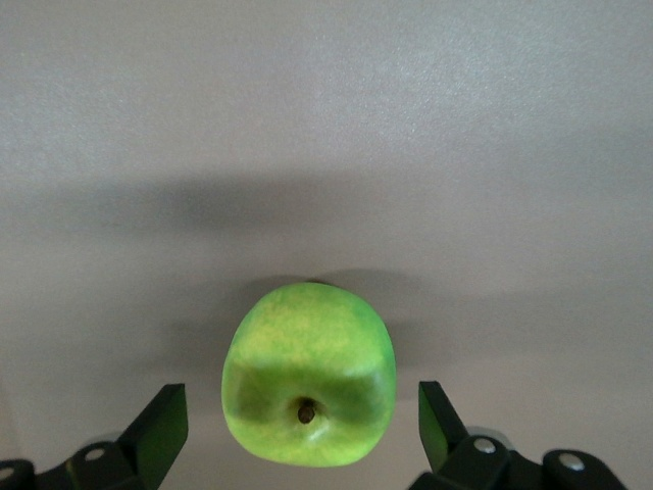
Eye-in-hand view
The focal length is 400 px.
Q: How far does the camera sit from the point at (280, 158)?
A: About 7.8in
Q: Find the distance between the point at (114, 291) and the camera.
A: About 8.7in
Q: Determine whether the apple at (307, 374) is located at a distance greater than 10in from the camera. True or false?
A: False
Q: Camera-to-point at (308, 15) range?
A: About 7.2in
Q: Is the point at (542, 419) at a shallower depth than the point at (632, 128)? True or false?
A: False
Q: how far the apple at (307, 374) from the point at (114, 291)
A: About 5.3in
